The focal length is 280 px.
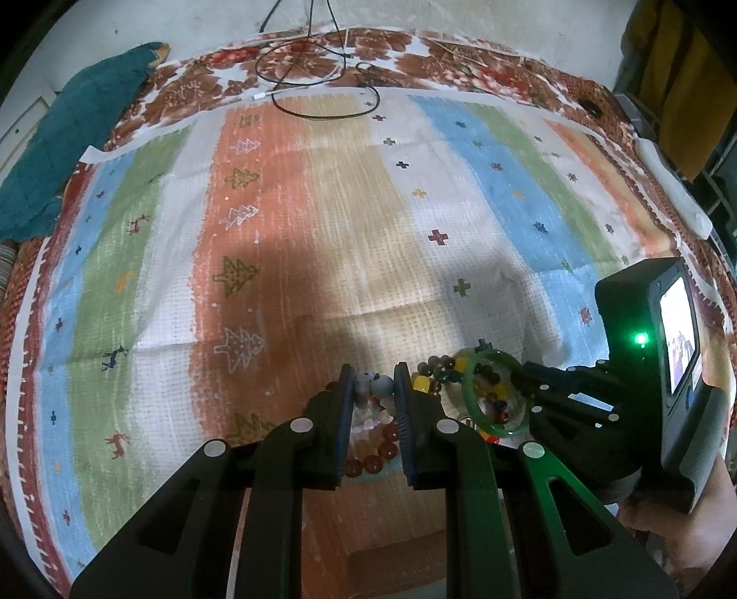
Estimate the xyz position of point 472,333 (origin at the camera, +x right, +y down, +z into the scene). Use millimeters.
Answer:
(81, 24, 221)

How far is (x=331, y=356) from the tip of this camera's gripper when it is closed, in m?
0.08

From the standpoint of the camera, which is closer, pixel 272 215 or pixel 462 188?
pixel 272 215

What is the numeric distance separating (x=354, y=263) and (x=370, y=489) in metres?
0.18

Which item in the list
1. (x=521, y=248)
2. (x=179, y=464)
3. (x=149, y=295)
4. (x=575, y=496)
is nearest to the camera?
(x=575, y=496)

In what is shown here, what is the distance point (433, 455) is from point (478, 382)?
15.1 centimetres

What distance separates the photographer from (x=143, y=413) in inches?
6.19

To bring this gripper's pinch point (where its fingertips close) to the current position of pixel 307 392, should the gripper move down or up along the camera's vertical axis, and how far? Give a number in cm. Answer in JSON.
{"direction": "down", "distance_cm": 2.7}

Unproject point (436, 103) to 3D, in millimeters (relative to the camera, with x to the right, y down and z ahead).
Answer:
(113, -357, 404)

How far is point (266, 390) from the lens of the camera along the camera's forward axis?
0.606ft

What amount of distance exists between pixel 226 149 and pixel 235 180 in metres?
0.08

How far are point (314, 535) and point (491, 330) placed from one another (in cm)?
20.9

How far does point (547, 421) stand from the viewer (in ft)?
0.42

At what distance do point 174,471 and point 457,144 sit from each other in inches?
19.04

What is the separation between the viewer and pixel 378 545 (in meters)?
0.14

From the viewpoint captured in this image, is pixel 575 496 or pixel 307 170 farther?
pixel 307 170

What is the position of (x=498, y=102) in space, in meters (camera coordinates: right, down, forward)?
(0.273, -0.441, 0.460)

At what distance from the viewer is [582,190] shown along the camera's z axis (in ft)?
1.15

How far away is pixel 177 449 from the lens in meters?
0.15

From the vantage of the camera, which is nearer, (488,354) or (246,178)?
(488,354)

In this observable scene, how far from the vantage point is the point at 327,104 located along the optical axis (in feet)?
1.18

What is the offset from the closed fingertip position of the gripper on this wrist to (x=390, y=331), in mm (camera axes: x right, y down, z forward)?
(14, -14, 85)

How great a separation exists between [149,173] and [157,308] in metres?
0.24

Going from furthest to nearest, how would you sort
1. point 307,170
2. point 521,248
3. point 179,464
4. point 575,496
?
point 307,170
point 521,248
point 179,464
point 575,496

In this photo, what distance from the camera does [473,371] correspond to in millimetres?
206

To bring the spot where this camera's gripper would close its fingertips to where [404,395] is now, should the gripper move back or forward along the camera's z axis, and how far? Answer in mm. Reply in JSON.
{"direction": "back", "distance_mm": 34}

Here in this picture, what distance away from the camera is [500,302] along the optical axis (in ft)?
0.76
